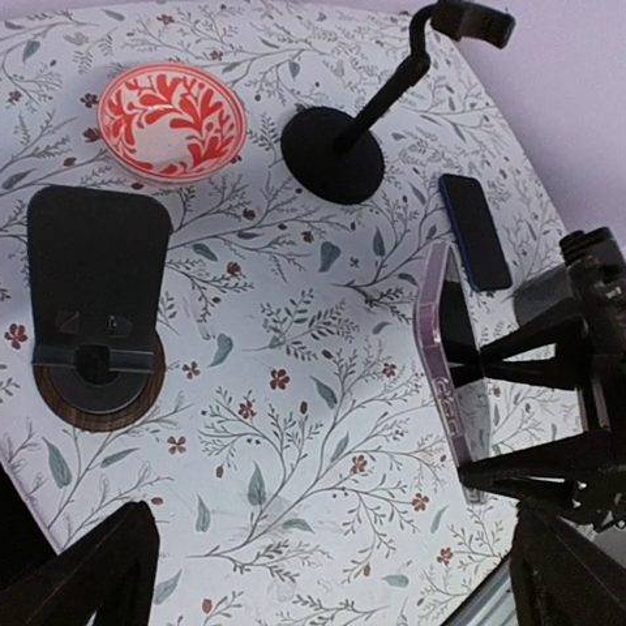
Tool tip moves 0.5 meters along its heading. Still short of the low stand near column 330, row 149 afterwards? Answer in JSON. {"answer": false}
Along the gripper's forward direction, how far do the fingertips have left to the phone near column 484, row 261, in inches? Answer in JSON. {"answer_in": 15.8}
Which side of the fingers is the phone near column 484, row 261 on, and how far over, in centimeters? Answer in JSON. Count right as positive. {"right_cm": 17.4}
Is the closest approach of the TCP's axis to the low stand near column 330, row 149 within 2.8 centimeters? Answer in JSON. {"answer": false}
